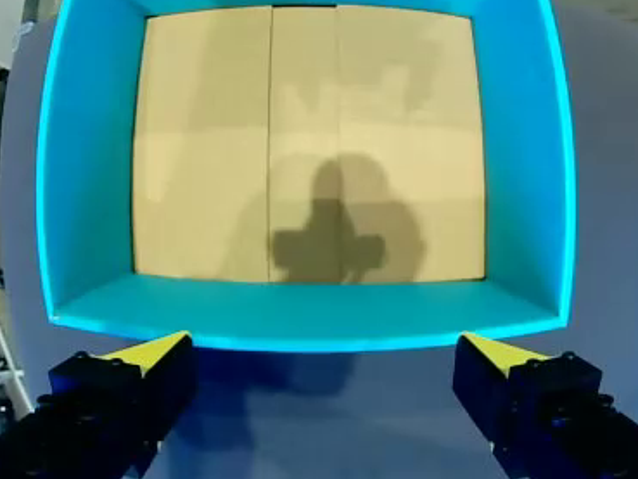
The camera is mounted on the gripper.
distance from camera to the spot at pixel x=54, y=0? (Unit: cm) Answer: 101.7
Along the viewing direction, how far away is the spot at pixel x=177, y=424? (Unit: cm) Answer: 37.1
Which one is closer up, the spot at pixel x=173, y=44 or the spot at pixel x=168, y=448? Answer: spot at pixel x=173, y=44
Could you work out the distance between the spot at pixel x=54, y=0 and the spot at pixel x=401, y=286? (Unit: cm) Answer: 175.9
